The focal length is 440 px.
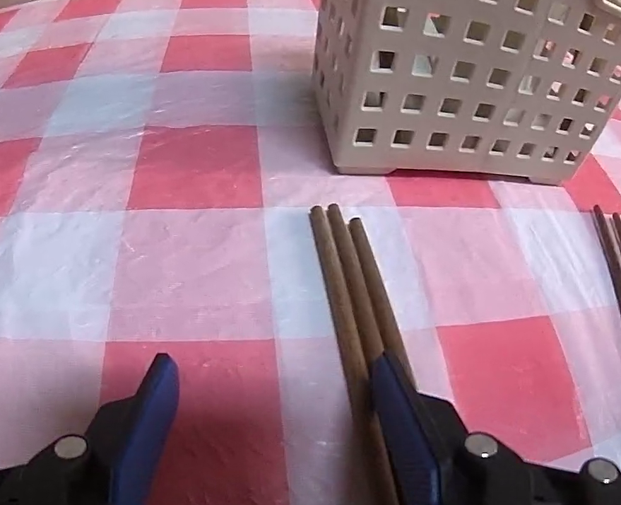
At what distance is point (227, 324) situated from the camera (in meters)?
0.141

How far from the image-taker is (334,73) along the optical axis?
0.582 ft

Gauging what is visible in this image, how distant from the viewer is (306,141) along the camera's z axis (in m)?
0.206

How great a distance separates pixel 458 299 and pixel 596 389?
0.072 m

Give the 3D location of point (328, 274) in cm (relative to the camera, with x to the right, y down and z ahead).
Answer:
(0.6, 0.8, 15.6)

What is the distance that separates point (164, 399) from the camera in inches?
3.80

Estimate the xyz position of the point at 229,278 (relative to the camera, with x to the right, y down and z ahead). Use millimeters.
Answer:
(-28, 9, 152)

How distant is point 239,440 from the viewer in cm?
11.8

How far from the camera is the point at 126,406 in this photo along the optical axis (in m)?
0.084

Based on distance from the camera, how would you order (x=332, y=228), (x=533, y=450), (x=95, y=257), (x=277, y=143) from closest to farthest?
(x=533, y=450), (x=95, y=257), (x=332, y=228), (x=277, y=143)

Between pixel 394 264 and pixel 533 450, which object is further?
pixel 394 264

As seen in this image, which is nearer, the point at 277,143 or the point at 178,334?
the point at 178,334

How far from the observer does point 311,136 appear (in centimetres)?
20.9

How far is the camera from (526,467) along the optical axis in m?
0.067

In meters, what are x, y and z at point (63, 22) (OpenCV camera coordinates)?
(-0.201, -0.193, 0.283)

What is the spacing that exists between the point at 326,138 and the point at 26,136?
0.517 ft

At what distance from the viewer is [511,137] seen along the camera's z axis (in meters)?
0.184

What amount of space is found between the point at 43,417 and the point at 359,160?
0.158 meters

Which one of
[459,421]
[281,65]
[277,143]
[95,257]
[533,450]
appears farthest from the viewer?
[281,65]

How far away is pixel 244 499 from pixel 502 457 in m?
0.073

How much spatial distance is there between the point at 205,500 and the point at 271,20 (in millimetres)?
314

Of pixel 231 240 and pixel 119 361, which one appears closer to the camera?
pixel 119 361

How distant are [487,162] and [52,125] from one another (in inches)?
8.75
